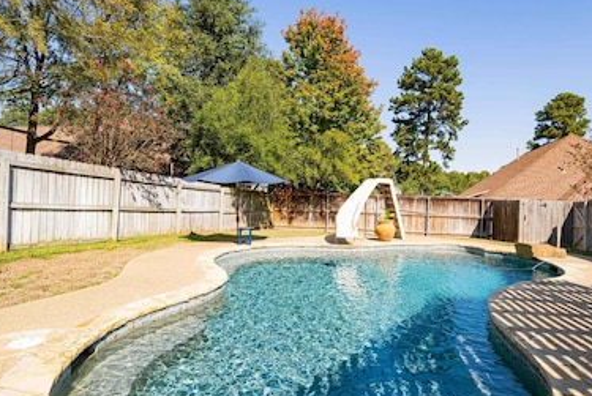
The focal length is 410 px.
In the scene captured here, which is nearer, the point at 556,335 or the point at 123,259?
the point at 556,335

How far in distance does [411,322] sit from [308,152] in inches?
560

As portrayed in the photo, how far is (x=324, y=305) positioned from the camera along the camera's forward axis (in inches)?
289

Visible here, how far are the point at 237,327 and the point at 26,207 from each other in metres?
6.48

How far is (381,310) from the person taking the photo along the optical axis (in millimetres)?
7069

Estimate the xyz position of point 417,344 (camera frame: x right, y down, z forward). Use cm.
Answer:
(168, 198, 546)

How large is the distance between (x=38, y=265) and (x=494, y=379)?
815 cm

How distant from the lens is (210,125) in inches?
770

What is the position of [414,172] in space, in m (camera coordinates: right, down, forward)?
(9.53, -2.03, 31.57)

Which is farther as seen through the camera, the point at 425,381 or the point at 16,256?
the point at 16,256

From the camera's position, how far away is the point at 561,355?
4.02 metres

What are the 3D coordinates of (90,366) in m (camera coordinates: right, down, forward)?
(-2.06, 1.74, 4.69)

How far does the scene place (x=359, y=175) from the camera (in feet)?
72.3

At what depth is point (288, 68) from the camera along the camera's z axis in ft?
85.9

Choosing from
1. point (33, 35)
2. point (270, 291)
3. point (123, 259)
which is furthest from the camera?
point (33, 35)

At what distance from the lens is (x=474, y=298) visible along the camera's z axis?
7681 millimetres

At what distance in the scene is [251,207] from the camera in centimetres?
1933

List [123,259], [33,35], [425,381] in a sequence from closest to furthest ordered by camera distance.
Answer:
[425,381]
[123,259]
[33,35]

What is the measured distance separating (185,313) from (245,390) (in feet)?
8.27

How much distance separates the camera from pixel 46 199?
1053 centimetres

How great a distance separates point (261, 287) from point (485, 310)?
4.30 metres

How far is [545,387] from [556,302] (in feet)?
10.9

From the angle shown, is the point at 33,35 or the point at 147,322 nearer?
the point at 147,322
